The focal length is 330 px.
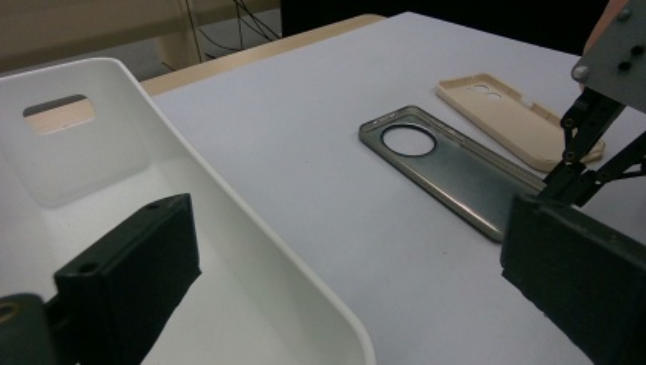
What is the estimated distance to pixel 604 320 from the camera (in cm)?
6.5

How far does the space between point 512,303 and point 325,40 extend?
45.8 cm

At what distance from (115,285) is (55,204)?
26.3 cm

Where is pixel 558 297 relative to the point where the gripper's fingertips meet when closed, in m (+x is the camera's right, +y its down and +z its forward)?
(0.044, 0.019, -0.039)

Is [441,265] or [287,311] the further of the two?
[441,265]

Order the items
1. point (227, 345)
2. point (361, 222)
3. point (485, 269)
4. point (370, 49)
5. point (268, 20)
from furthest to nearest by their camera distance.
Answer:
point (268, 20) → point (370, 49) → point (361, 222) → point (485, 269) → point (227, 345)

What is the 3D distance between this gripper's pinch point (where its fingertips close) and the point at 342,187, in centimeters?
17.0

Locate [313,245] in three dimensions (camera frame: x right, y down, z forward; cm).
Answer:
(-0.7, 4.5, 23.8)

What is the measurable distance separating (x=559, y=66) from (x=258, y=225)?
512 millimetres

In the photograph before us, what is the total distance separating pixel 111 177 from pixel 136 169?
1.9 centimetres

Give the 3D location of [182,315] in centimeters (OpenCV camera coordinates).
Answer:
(-8.5, 8.0, 19.7)

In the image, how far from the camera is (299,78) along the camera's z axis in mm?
434

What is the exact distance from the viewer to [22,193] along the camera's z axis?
244mm

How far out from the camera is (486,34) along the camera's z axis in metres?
0.548

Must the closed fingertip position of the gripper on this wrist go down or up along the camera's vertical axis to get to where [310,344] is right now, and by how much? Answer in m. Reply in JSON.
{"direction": "down", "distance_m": 0.068}

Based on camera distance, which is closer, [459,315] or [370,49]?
[459,315]

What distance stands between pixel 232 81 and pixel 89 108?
0.606 feet

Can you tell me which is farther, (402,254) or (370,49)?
(370,49)

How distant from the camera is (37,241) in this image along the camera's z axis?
0.234 meters

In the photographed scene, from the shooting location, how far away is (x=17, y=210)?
0.787 feet

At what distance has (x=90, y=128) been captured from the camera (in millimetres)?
253

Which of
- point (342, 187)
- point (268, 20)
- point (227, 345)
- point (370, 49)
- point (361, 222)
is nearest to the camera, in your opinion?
point (227, 345)

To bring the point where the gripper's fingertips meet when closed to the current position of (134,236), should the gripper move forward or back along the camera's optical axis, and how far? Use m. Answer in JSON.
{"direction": "back", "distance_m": 0.045}

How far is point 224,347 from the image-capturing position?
7.24 inches

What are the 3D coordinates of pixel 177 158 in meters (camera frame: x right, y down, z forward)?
(-0.087, -0.014, 0.199)

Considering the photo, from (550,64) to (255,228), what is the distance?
511mm

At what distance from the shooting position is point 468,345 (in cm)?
18.7
